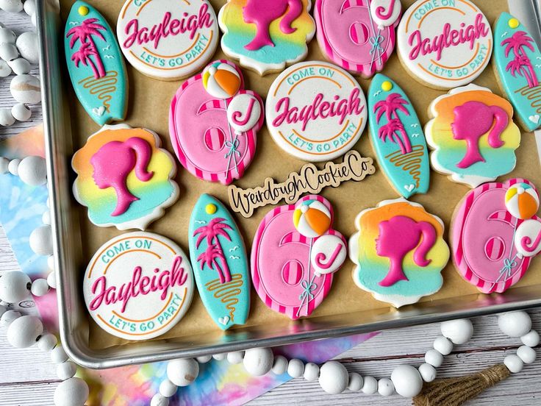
Please verify whether the lens is less than 700 millimetres from the wooden bead at (x=24, y=331). Reply YES or NO.
Answer:
YES.
Find the depth of the pink striped cookie at (x=216, y=123).
Answer:
About 549 millimetres.
Not the pixel distance, the real one: how far is the pink striped cookie at (x=216, y=123) from the surface at (x=502, y=113)?
Answer:
I get 226 millimetres.
What's the depth to the teal surfboard cookie at (x=219, y=262)?
Answer:
Approximately 537 millimetres.
